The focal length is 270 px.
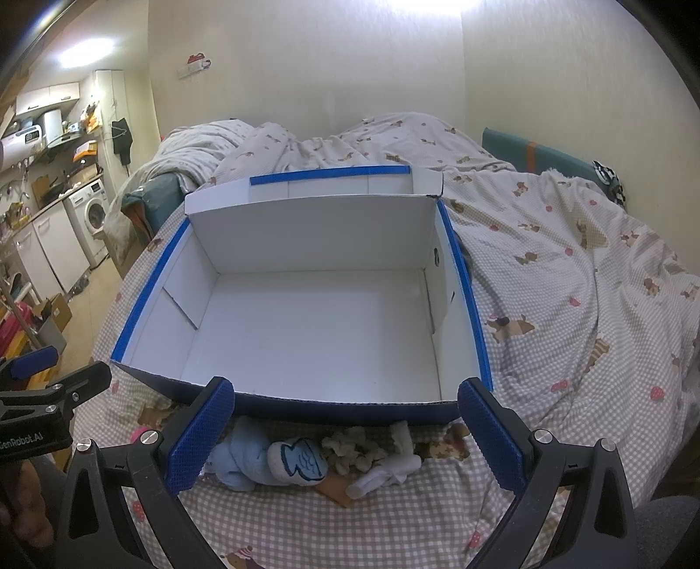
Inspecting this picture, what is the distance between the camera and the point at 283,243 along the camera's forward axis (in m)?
0.357

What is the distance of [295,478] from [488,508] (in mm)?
169

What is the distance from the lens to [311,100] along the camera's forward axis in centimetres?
132.2

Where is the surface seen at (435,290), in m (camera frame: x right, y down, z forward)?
(0.111, -0.017, 0.327)

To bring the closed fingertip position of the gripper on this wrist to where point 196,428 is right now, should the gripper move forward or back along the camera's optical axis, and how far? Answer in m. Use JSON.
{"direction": "back", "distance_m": 0.058}

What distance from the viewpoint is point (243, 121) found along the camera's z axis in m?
1.239

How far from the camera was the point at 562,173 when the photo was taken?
0.771 metres

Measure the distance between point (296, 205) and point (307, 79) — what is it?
5.161ft

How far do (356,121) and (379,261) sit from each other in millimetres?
1542

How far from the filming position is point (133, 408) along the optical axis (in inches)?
10.14

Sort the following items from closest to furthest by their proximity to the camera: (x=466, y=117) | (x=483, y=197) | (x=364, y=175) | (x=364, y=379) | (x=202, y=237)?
(x=364, y=379) < (x=202, y=237) < (x=364, y=175) < (x=483, y=197) < (x=466, y=117)

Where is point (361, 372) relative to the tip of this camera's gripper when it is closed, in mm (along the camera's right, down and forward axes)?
(14, 41, 168)

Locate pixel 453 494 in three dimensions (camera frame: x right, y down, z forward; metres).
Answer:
(0.090, 0.162, 0.173)

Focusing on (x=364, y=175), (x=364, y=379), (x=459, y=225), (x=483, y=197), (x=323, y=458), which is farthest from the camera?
(x=483, y=197)

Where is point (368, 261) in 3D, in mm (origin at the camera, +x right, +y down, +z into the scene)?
(29, -59, 375)

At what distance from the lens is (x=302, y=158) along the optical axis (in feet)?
3.762

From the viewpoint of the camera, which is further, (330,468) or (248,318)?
(248,318)

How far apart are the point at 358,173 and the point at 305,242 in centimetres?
24.3

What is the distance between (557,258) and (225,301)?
0.636m

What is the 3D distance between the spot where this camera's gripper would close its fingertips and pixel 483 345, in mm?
108

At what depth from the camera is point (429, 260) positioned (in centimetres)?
35.7

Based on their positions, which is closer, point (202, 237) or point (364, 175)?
point (202, 237)

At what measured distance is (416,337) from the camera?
1.042 feet

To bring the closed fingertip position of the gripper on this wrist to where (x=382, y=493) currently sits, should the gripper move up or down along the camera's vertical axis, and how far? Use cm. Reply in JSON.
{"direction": "down", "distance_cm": 12.7}

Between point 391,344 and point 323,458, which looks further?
point 391,344

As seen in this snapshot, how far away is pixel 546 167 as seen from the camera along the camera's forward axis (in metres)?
0.848

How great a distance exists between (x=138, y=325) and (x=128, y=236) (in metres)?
0.664
